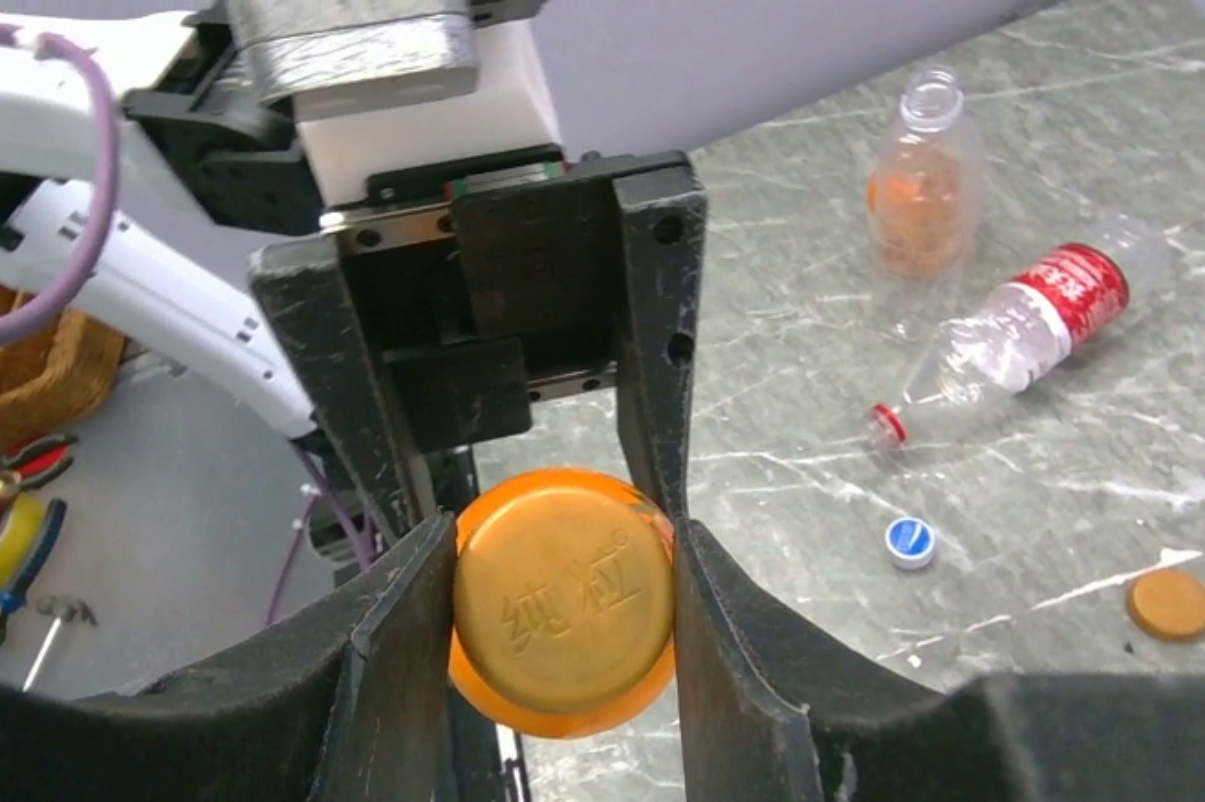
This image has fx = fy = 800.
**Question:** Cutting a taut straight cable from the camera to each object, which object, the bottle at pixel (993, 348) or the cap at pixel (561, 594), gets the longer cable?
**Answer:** the bottle

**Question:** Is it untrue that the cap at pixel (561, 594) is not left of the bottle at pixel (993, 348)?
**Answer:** yes

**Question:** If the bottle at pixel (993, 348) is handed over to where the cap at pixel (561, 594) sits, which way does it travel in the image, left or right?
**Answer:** left

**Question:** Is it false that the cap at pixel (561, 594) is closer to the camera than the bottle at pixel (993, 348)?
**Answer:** no

